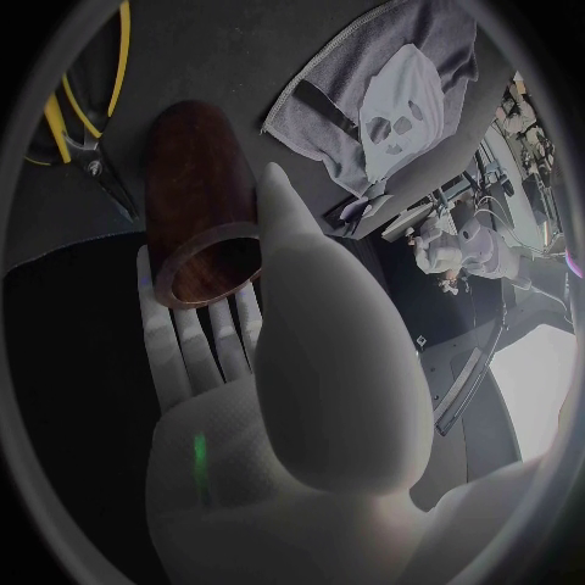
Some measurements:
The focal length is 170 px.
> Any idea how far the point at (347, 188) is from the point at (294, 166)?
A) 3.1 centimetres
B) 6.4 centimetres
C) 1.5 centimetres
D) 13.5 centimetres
D
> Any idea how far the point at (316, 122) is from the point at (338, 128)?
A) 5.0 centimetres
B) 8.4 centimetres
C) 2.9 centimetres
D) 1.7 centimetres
C
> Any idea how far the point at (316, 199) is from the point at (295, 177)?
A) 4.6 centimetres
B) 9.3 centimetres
B
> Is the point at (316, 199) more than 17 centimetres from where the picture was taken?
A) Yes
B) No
A
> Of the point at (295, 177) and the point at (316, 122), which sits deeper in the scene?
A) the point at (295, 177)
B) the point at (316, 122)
A
